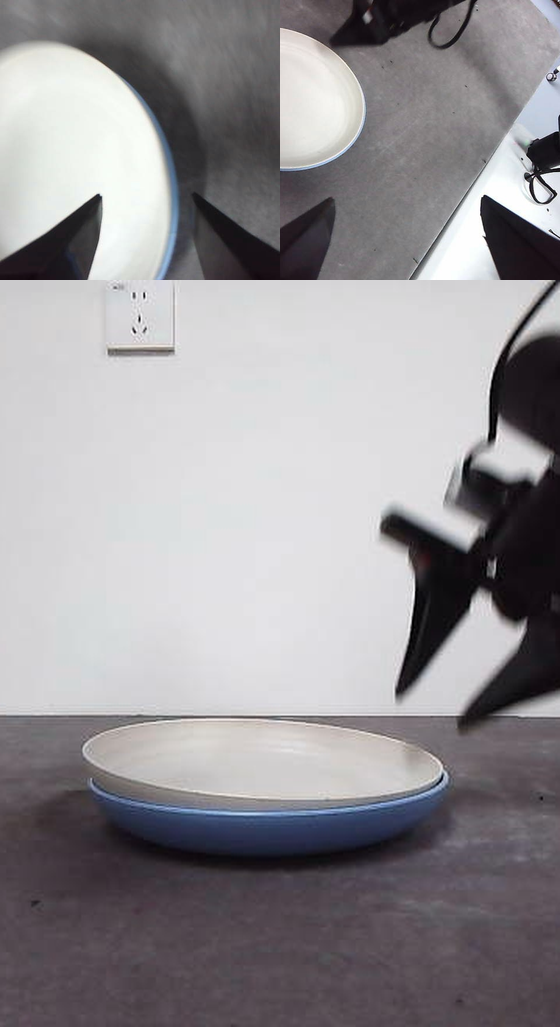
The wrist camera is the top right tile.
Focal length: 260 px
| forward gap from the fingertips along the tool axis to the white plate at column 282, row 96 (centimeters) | 23 |
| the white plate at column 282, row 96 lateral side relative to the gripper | left |
